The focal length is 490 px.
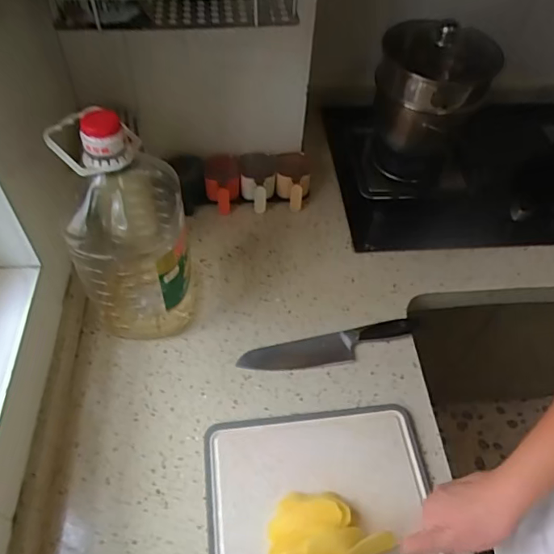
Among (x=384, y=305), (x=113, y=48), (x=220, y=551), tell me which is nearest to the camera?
(x=220, y=551)

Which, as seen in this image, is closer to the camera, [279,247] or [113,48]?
[113,48]

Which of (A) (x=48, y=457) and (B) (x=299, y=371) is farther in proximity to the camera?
(B) (x=299, y=371)

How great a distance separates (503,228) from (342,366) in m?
0.455

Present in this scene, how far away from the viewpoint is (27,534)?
0.557m

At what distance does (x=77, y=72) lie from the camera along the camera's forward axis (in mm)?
772

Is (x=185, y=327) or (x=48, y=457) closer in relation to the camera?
(x=48, y=457)

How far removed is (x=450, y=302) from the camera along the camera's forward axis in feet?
2.840

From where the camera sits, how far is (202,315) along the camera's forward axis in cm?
78.8

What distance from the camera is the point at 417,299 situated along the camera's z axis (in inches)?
33.22

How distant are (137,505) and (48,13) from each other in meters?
0.668

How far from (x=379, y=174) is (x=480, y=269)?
10.65 inches

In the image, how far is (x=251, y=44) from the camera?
2.176 ft

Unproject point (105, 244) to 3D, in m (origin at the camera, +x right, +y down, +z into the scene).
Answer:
(-0.208, -0.040, 0.593)

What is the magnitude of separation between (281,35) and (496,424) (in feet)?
4.599

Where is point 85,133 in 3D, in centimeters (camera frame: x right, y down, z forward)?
(-20.6, -15.4, 52.7)

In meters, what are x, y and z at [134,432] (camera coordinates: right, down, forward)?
(-0.195, 0.213, 0.672)

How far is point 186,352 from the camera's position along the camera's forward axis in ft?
2.462

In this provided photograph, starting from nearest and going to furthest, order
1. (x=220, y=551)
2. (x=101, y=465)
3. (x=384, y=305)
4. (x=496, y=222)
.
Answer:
1. (x=220, y=551)
2. (x=101, y=465)
3. (x=384, y=305)
4. (x=496, y=222)

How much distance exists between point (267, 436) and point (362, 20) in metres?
0.900

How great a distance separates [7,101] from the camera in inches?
29.91

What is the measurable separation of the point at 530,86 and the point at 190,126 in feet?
2.702

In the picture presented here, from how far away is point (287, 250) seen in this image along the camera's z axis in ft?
2.888
